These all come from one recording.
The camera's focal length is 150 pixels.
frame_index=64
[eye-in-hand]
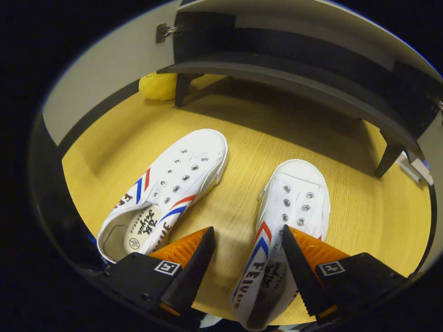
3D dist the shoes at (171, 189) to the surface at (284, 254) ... 5in
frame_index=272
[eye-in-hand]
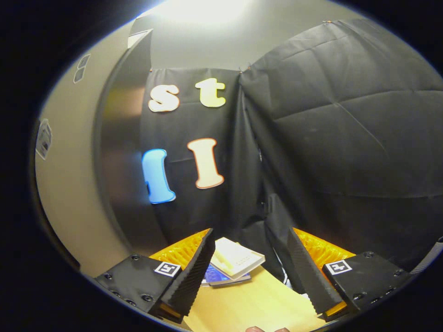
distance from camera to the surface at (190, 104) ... 31in
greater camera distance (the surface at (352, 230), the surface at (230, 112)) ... the surface at (230, 112)
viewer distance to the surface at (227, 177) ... 33in
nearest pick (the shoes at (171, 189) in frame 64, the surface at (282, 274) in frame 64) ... the surface at (282, 274) in frame 64
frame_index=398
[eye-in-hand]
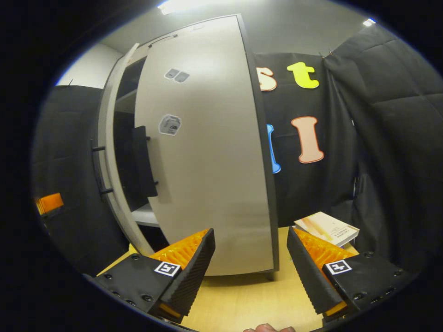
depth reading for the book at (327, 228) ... 17in
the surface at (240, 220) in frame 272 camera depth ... 32in
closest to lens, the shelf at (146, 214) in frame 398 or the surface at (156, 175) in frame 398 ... the surface at (156, 175) in frame 398
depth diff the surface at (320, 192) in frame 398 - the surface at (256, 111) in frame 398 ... 19in
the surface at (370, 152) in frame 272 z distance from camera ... 11in
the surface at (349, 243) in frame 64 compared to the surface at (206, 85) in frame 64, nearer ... the surface at (349, 243) in frame 64
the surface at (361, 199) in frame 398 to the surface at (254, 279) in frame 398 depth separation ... 7in
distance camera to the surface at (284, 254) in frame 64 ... 4in
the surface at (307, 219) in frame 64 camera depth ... 4in
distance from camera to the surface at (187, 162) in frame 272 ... 29in
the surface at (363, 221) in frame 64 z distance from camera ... 5in
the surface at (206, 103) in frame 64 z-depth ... 11in
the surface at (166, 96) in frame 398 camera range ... 9in
